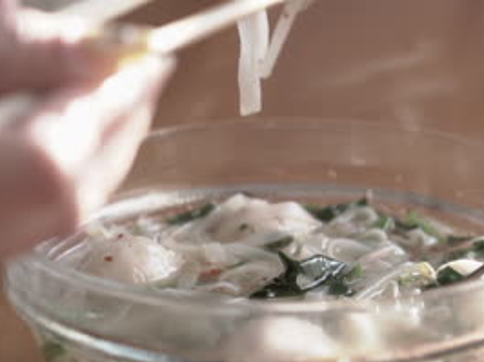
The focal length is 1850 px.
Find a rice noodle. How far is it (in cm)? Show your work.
Location: (252, 59)
Edge pixels: (244, 115), (255, 13)
Span in the image = √((255 − 244)² + (115 − 13)²) = 103 px
True span ≈ 3.5 cm
Depth = focal length × true span / span in the image = 1850 × 3.5 / 103 = 62.9 cm
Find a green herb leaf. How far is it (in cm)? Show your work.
Location: (315, 277)
Edge pixels: (252, 295), (359, 271)
Span in the image = √((359 − 252)² + (295 − 271)²) = 110 px
True span ≈ 3.5 cm
Depth = focal length × true span / span in the image = 1850 × 3.5 / 110 = 58.9 cm
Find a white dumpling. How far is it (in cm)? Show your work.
Location: (279, 342)
Edge pixels: (224, 346), (333, 341)
Span in the image = √((333 − 224)² + (346 − 341)²) = 109 px
True span ≈ 3.1 cm
Depth = focal length × true span / span in the image = 1850 × 3.1 / 109 = 52.6 cm
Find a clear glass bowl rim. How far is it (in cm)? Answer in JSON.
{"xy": [246, 304], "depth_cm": 51.8}
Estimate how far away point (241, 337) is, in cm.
52.4
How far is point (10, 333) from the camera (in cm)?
70.9
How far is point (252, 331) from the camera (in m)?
0.52
